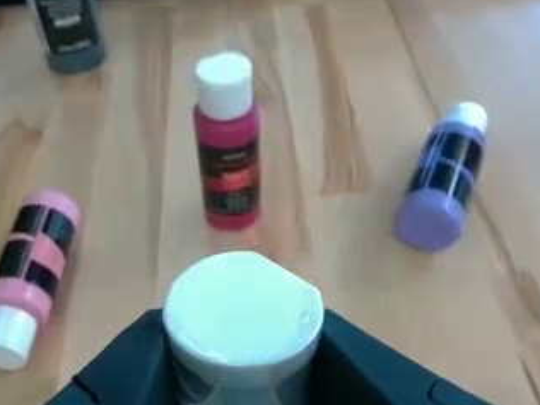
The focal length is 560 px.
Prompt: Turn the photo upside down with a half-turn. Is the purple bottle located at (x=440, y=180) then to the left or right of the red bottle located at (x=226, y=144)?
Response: left

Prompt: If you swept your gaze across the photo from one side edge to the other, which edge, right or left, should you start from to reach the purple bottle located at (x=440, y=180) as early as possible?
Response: right

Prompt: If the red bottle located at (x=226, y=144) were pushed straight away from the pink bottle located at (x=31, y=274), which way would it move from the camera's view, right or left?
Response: right

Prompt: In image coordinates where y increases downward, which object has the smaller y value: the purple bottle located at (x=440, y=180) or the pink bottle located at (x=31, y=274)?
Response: the purple bottle

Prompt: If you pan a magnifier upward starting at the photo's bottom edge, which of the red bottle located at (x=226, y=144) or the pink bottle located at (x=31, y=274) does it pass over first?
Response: the pink bottle

